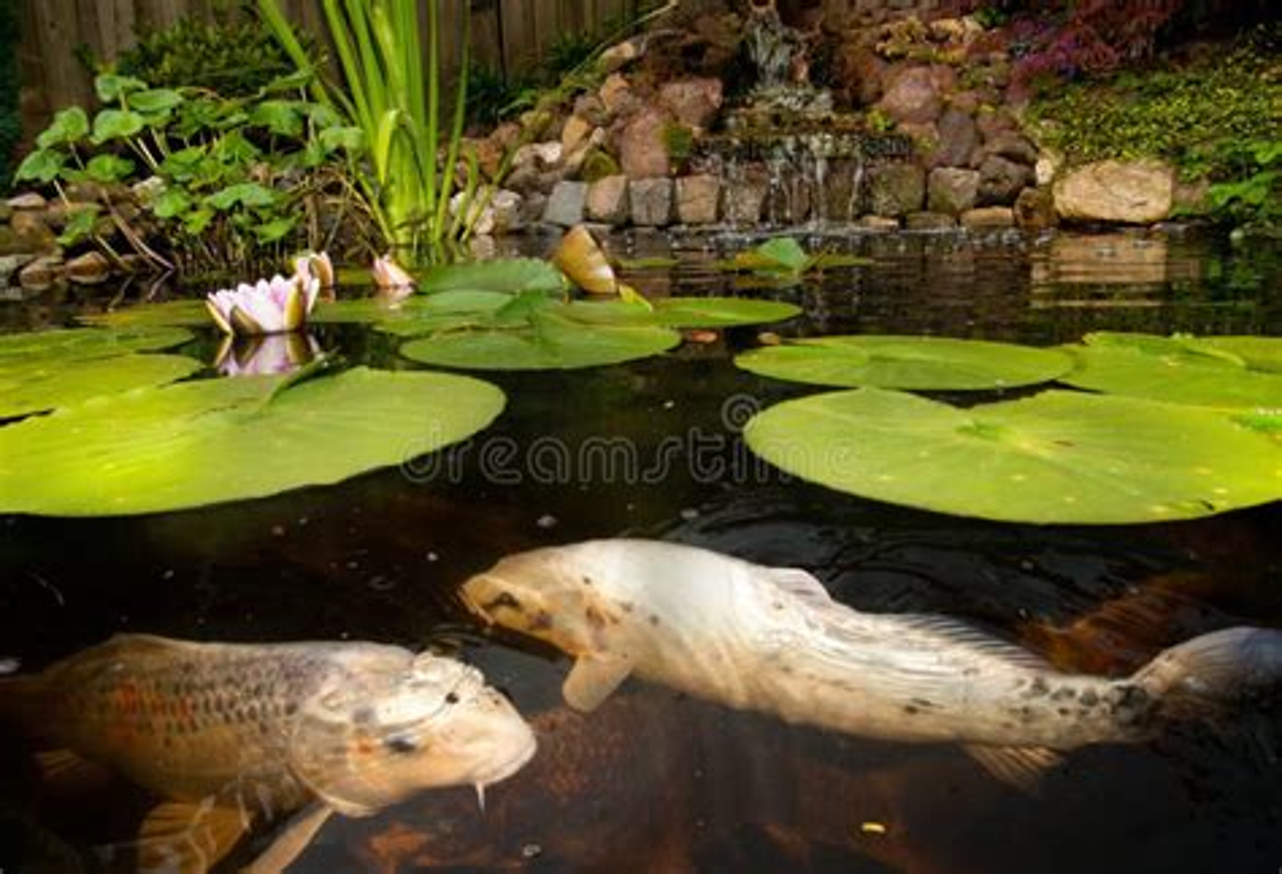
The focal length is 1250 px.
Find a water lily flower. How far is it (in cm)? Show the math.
Position in the image: (263, 304)
Edge pixels: (209, 312), (317, 293)
Size in pixels = sqrt((317 - 209)**2 + (312 - 293)**2) = 110 px
Physical size ~ 12.6 cm
Depth = focal length * physical size / size in pixels = 1250 * 12.6 / 110 = 143.2 cm
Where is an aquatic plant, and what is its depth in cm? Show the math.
Position in the image: (201, 171)
Edge pixels: (22, 163), (344, 179)
Size in pixels = sqrt((344 - 22)**2 + (179 - 163)**2) = 322 px
Physical size ~ 53.6 cm
Depth = focal length * physical size / size in pixels = 1250 * 53.6 / 322 = 208.1 cm
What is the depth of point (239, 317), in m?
1.43
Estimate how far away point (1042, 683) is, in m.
0.68
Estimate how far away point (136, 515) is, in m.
0.89
